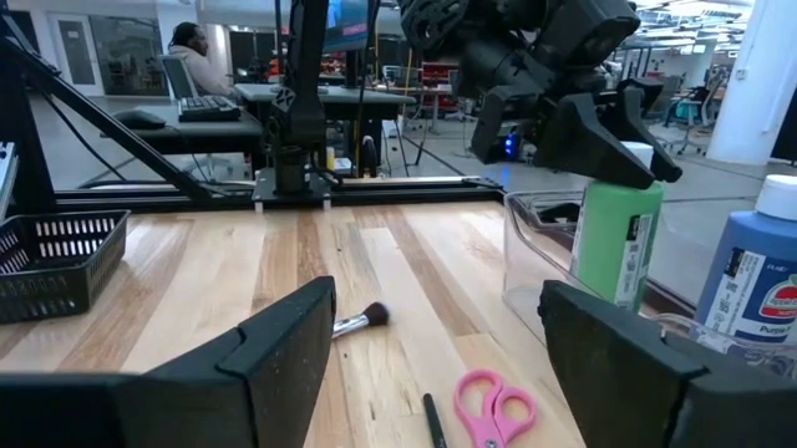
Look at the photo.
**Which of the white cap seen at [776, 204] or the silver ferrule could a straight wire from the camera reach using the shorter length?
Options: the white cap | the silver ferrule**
the white cap

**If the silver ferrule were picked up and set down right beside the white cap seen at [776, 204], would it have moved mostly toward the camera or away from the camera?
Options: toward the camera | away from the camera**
toward the camera

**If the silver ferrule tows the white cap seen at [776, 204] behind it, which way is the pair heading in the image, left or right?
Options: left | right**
left

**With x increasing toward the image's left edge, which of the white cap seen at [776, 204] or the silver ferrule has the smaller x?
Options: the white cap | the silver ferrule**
the white cap

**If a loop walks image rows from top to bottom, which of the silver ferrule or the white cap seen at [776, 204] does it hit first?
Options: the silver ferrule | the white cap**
the white cap

